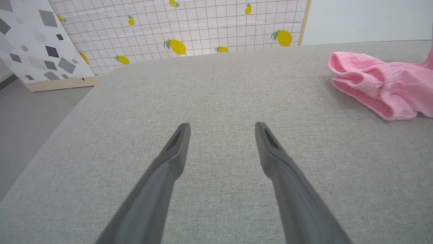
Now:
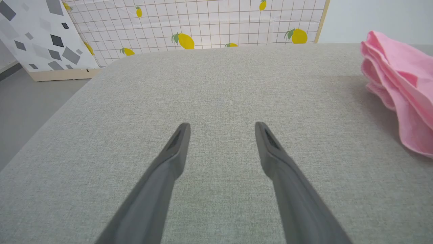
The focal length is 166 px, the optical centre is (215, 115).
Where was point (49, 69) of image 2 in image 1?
[45, 80]
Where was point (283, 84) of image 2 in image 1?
[261, 85]
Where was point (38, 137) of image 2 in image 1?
[52, 141]
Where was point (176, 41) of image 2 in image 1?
[168, 47]
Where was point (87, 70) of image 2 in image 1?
[83, 79]
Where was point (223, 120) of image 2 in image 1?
[210, 118]
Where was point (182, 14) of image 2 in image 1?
[172, 21]
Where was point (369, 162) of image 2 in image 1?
[324, 144]
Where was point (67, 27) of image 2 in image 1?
[61, 38]
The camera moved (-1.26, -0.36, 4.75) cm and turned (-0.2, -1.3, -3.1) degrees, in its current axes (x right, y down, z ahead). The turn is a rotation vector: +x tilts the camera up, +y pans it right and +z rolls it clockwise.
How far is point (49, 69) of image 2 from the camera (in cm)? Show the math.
In image 1: (45, 80)
Lens distortion: too large to triangulate
Estimated depth ~ 104.6 cm
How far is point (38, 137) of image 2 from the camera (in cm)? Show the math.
In image 1: (52, 141)
Lens distortion: too large to triangulate
Estimated depth ~ 24.0 cm
